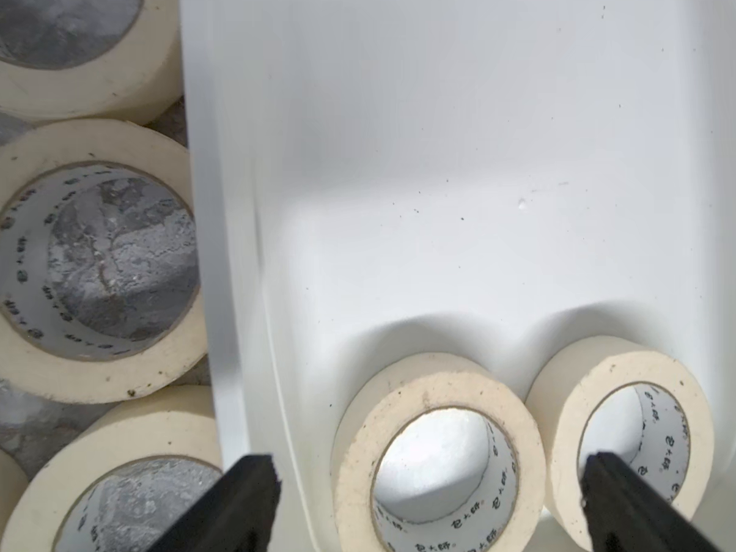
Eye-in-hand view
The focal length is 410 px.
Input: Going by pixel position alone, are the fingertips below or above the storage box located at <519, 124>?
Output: below
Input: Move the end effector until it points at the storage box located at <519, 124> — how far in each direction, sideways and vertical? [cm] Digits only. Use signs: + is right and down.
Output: +6, -4
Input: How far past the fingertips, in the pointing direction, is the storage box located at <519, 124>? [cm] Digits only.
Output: 20
